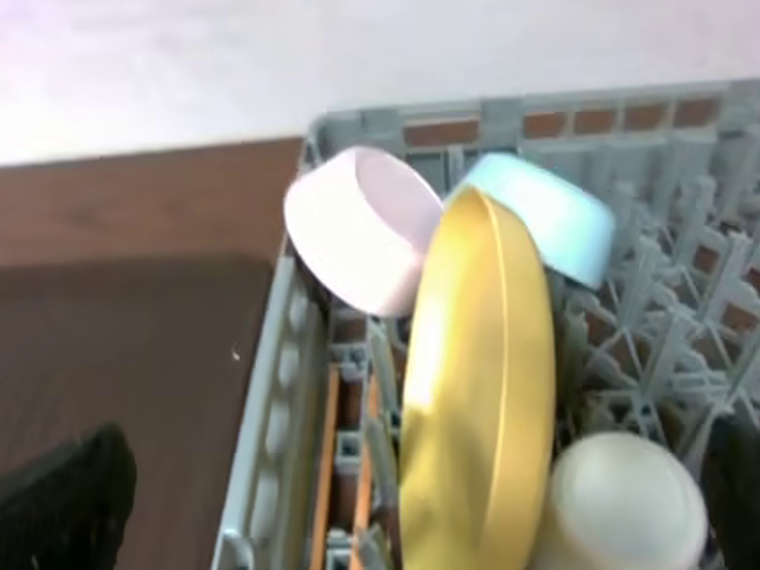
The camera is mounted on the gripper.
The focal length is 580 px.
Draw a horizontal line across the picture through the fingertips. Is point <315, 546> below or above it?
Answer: Below.
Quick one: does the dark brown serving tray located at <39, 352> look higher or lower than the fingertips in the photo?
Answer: Higher.
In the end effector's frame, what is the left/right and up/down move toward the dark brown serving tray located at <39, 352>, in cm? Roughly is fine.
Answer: Left by 28 cm and down by 17 cm.
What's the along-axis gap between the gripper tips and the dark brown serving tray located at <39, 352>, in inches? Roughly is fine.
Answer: 12 in.
